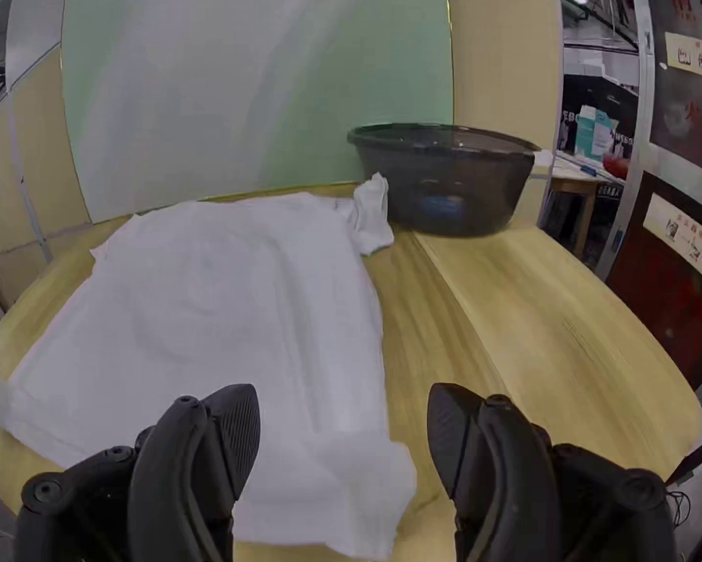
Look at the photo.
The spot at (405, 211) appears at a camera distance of 43.6 centimeters.
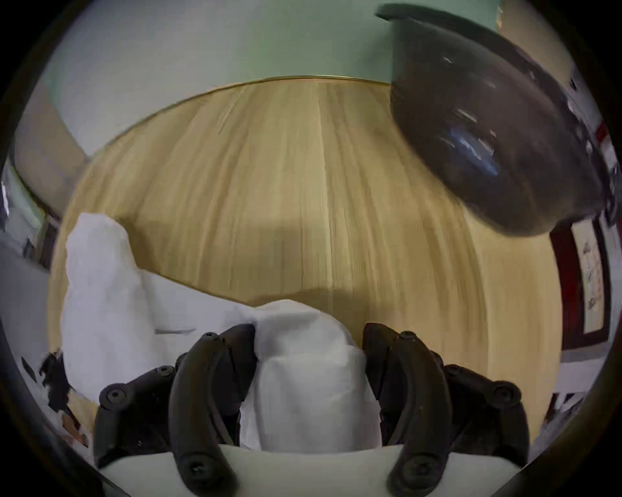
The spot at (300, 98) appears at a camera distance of 23.9 centimeters.
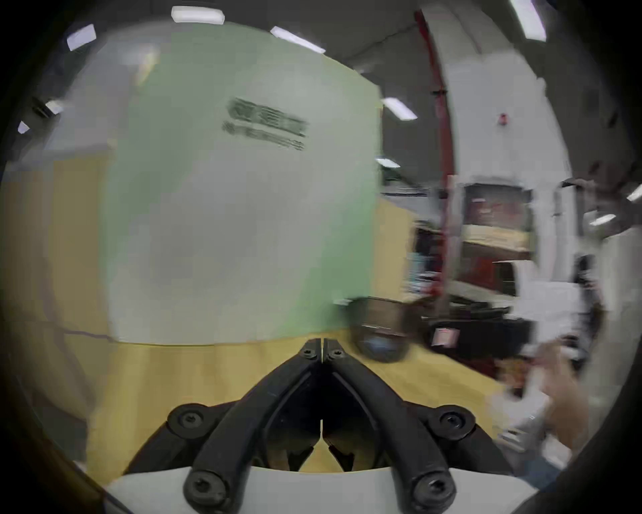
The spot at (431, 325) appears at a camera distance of 67.6 centimeters.
